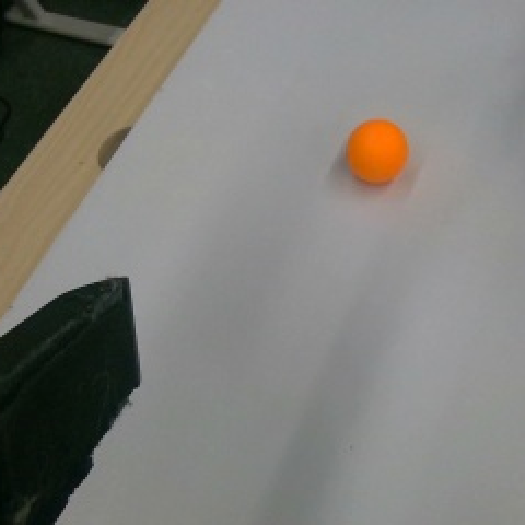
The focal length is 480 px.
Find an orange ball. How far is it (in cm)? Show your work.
Location: (375, 147)
Edges: (377, 119), (377, 182)
Size in pixels = 182 - 119 = 63 px
Actual size ≈ 3.9 cm
Depth = focal length × actual size / size in pixels = 480 × 3.9 / 63 = 29.7 cm
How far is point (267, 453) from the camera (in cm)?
26.3
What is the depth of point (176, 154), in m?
0.36
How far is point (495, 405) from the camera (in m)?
0.26
